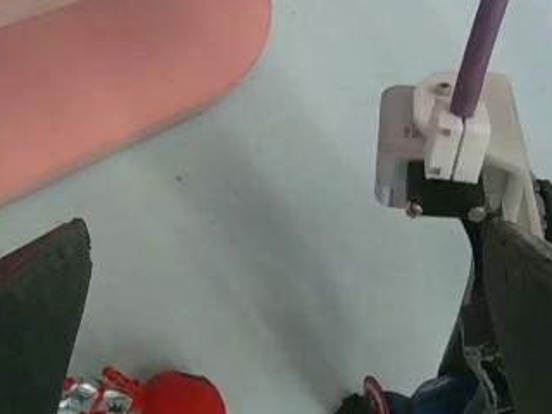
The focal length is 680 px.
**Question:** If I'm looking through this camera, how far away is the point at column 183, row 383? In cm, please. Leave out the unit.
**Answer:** 32.8

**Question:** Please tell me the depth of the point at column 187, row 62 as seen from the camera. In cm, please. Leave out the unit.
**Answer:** 39.4

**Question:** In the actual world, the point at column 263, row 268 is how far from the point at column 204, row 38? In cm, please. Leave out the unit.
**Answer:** 14.2

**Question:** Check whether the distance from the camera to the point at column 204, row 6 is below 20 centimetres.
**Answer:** No

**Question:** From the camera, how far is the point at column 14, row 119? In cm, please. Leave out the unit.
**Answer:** 34.4

